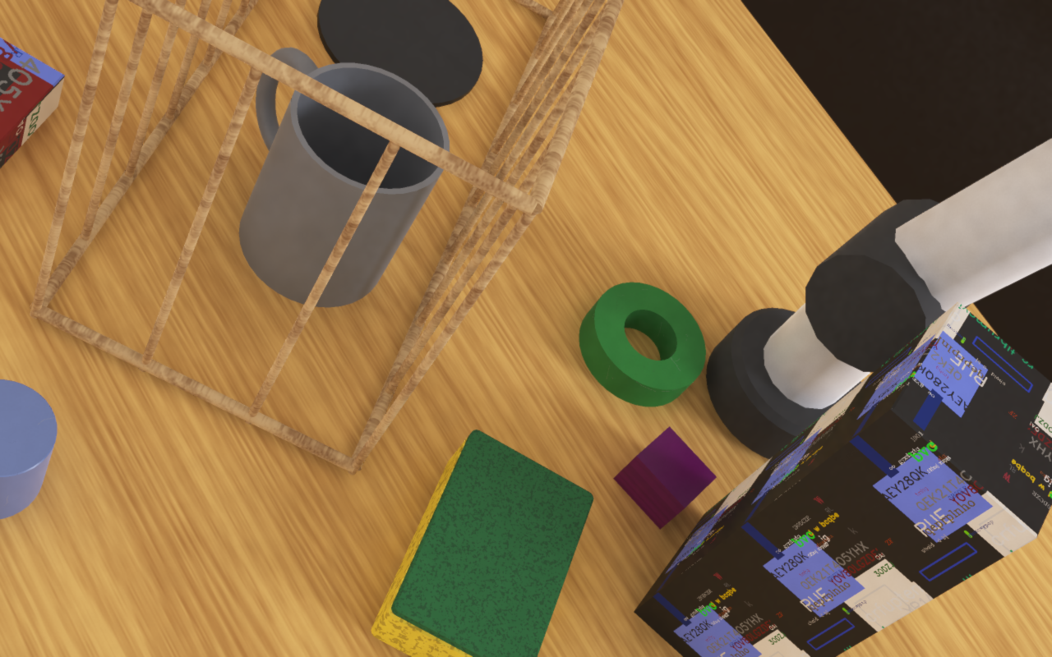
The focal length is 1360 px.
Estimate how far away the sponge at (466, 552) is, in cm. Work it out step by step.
Real size: about 6.9 cm
Opposite edges: (417, 530), (558, 595)
Size in pixels = sqrt((558 - 417)^2 + (595 - 530)^2) = 155 px
Depth = focal length * real size / size in pixels = 1360 * 6.9 / 155 = 60.5 cm
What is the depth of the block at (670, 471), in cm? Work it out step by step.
Real size: about 3.9 cm
Opposite edges: (637, 503), (693, 451)
Size in pixels = sqrt((693 - 637)^2 + (503 - 451)^2) = 76 px
Depth = focal length * real size / size in pixels = 1360 * 3.9 / 76 = 69.8 cm
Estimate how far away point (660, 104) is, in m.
0.868
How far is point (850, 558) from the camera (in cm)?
55.6
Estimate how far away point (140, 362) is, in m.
0.613
